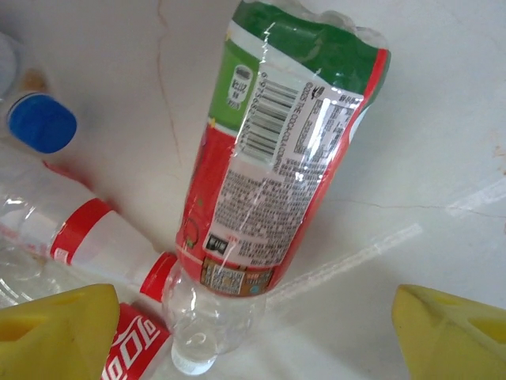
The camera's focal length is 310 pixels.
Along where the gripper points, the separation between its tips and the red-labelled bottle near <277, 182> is 3.6 cm.
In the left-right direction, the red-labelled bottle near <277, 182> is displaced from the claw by 0.8 cm right.
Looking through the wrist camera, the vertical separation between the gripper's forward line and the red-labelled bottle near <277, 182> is 2.3 cm up.
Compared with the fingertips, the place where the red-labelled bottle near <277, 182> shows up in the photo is higher.
